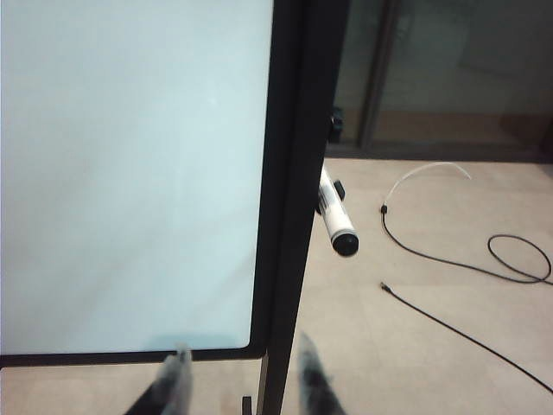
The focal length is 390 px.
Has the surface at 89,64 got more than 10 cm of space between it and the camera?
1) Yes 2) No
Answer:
1) Yes
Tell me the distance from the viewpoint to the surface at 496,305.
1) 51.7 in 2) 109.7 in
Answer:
1) 51.7 in
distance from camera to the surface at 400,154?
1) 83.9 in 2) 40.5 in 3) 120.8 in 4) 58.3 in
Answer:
1) 83.9 in
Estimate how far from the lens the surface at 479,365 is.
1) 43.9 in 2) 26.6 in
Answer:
1) 43.9 in
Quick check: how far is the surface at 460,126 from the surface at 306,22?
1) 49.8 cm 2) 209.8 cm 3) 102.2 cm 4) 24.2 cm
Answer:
2) 209.8 cm
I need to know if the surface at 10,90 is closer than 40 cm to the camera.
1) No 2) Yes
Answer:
2) Yes
